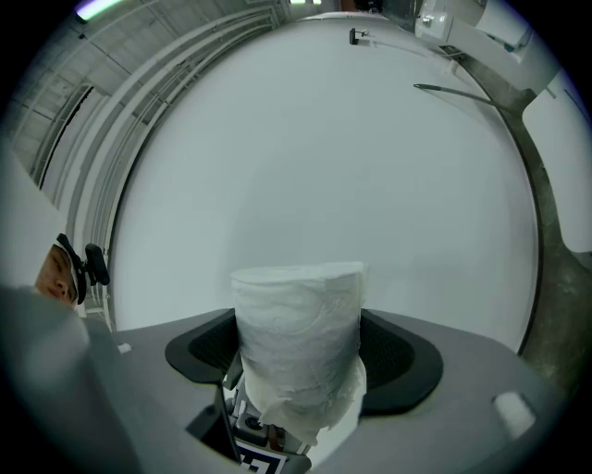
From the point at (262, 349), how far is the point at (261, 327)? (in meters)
0.018 m
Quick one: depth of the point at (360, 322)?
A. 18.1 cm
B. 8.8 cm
B.
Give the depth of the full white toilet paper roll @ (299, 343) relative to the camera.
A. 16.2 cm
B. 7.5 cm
B.
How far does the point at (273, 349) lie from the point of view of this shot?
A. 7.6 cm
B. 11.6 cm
A.
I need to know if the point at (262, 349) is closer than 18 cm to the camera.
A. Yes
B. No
A.
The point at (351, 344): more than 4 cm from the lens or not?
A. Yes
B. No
A.
